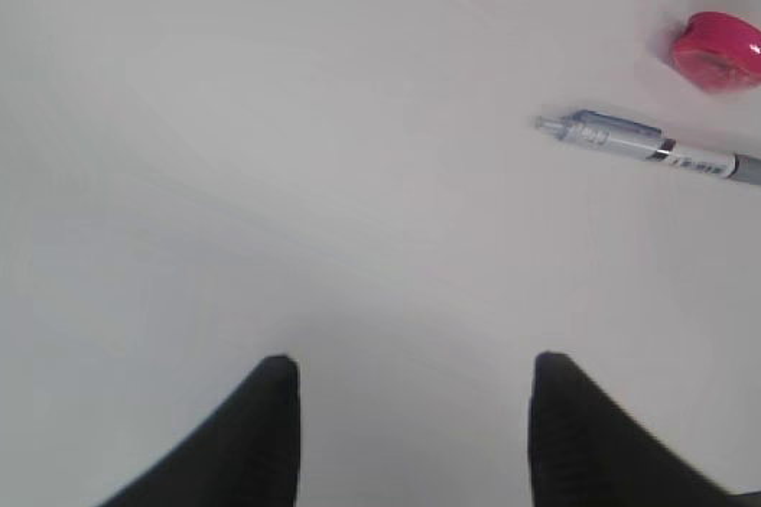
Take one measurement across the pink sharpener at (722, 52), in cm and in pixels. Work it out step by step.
Real span ≈ 3.6 cm
Edges: (698, 87), (745, 21)
Span in pixels = √((745 - 698)² + (87 - 21)²) = 81 px
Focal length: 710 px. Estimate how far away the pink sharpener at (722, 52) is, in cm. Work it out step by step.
Depth = focal length × real span / span in pixels = 710 × 3.6 / 81 = 31.6 cm
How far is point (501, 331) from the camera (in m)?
0.316
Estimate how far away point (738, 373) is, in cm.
34.2
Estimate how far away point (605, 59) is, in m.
0.317
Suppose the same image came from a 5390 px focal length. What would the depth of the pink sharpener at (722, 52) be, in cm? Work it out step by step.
Depth = focal length × real span / span in pixels = 5390 × 3.6 / 81 = 239.6 cm
